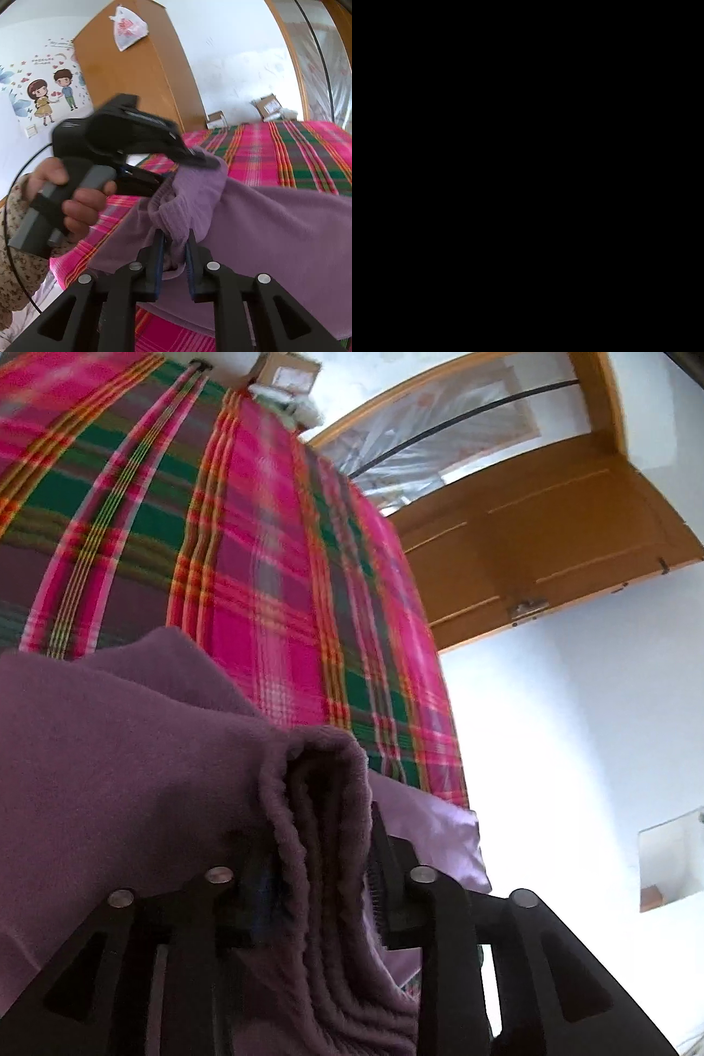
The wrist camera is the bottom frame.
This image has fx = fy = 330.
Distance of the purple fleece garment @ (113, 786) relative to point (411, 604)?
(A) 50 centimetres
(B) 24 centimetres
A
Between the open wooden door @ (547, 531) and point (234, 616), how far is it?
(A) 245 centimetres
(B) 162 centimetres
B
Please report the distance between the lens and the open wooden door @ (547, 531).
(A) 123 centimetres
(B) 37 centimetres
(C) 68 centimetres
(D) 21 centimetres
A
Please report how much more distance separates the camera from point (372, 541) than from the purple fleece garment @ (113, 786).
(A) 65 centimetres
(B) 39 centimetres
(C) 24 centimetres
B
